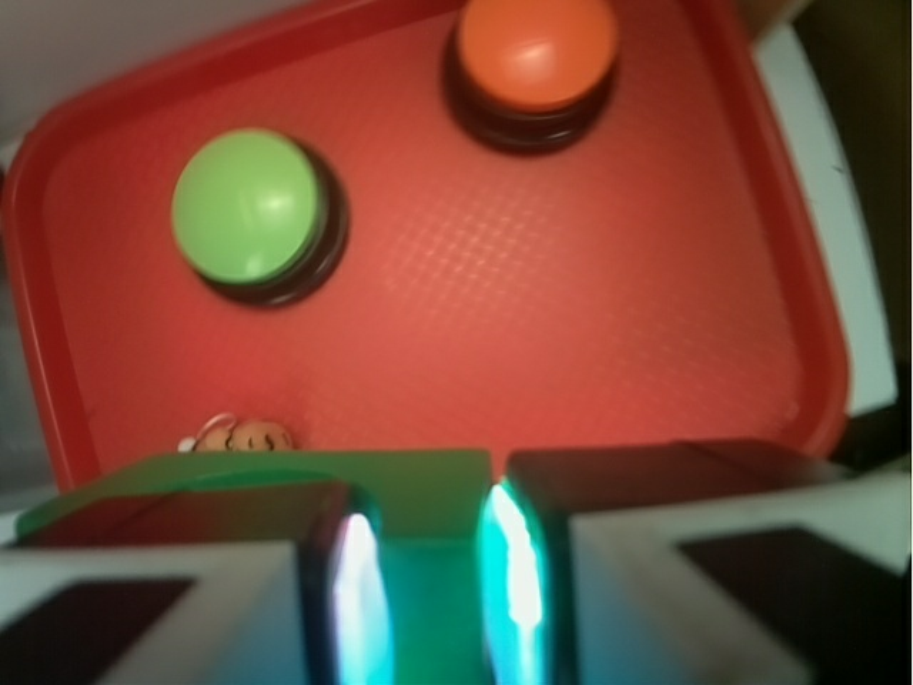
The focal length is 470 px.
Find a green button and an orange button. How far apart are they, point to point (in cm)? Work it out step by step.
Green button: at (246, 206), depth ≈ 21.6 cm
Orange button: at (534, 53), depth ≈ 21.1 cm
Gap in the image plane ≈ 15.1 cm
Depth gap = 21.6 - 21.1 = 0.5 cm
Distance = √(gap in the image plane² + depth gap²) = √(15.1² + 0.5²) = 15.1 cm
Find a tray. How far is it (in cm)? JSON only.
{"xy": [619, 288], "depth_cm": 23.8}
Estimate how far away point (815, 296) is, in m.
0.224
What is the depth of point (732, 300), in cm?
23.4
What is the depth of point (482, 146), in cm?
24.5
